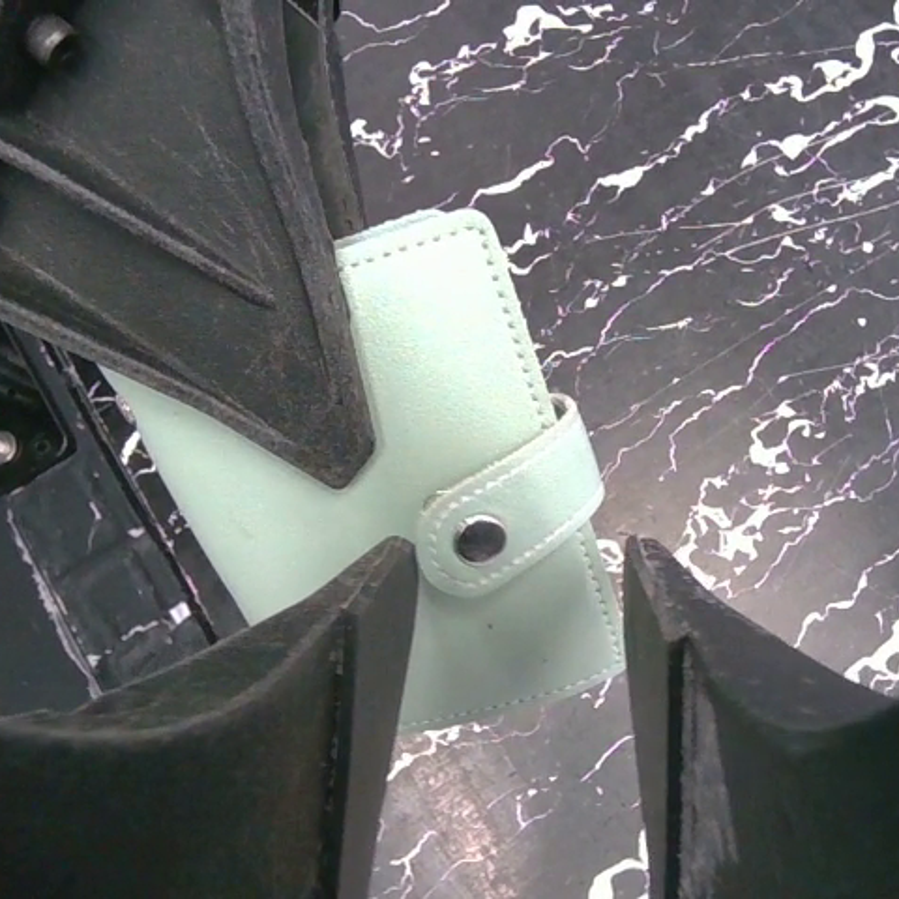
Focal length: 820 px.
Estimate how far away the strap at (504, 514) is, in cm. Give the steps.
Real size ≈ 4.1 cm
Endpoints: (429, 581), (588, 442)
Size in the image = √((588 - 429)² + (581 - 442)²) = 211 px
Depth = focal length × real size / size in the image = 820 × 4.1 / 211 = 15.9 cm
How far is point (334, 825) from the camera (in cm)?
8.8
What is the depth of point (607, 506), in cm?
46.5
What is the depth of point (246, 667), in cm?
8.4
